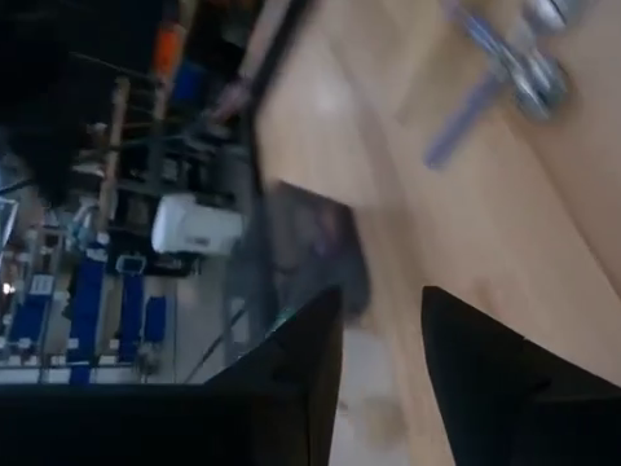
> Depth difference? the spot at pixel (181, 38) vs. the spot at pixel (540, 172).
My estimate is 259.8 centimetres.
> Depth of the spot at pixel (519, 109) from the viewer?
It's about 26.6 centimetres away.
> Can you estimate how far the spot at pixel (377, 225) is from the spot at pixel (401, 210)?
I get 3.6 centimetres.
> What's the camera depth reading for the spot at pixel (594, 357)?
It's 20.1 centimetres away.
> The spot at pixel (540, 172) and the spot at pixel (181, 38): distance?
Roughly 304.1 centimetres.
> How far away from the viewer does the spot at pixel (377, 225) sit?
Roughly 39.0 centimetres.
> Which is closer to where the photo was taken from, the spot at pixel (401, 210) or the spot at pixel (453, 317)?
The spot at pixel (453, 317) is nearer.
